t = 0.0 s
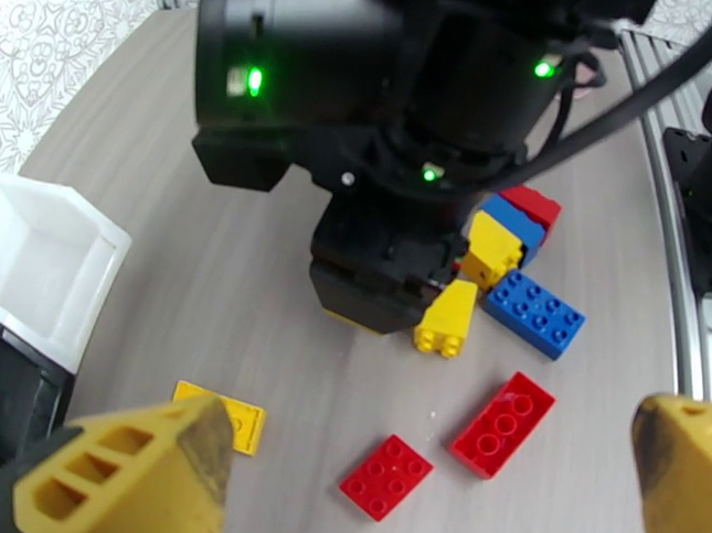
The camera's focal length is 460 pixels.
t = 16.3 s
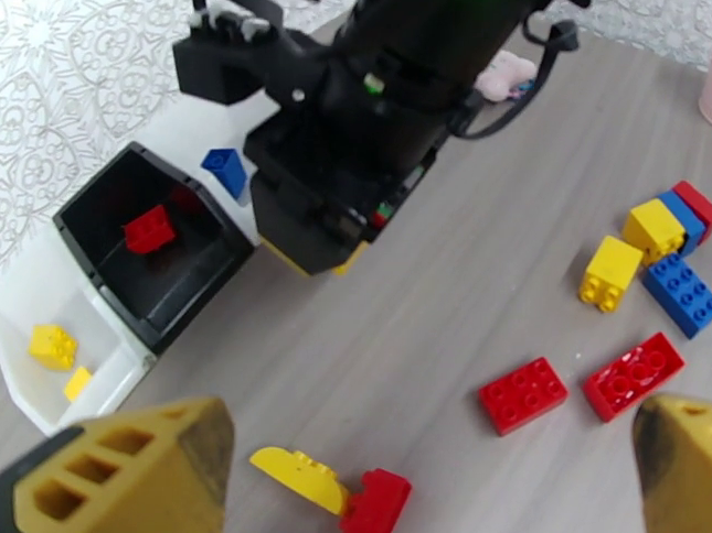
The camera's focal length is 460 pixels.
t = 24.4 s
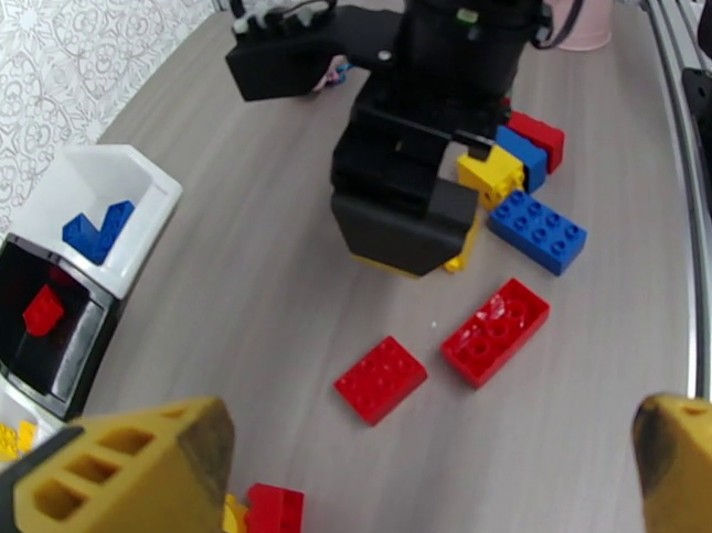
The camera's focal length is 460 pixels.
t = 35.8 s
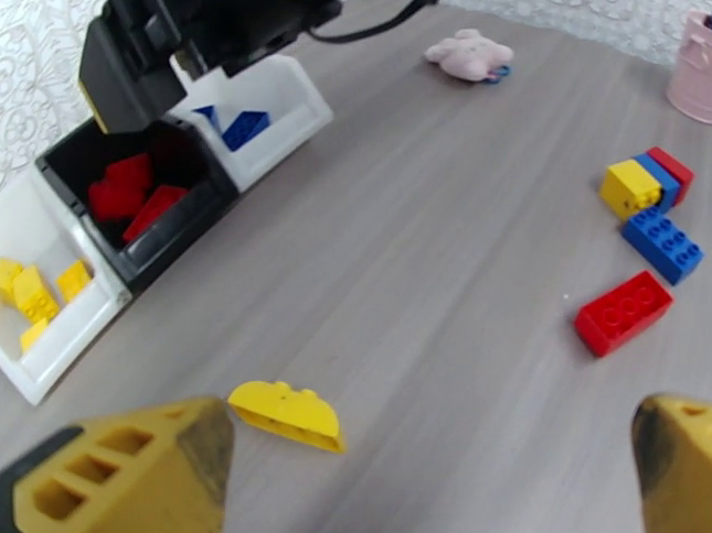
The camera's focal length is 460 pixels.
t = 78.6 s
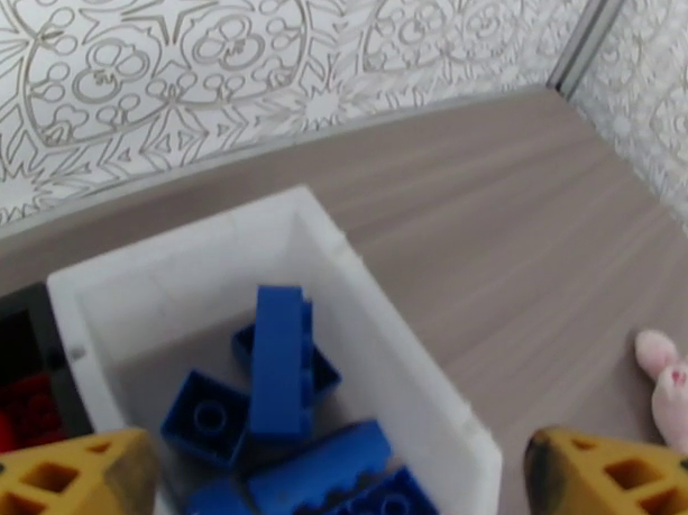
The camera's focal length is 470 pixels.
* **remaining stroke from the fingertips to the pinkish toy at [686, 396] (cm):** 8.9
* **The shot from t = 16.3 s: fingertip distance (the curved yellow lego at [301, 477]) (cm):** 18.5
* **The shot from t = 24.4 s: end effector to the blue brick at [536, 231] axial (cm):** 20.3
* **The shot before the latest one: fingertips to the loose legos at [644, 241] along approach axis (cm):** 21.4
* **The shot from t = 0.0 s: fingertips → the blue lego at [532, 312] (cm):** 21.4
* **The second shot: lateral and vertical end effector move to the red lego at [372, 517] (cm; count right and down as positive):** [-3.0, +16.0]
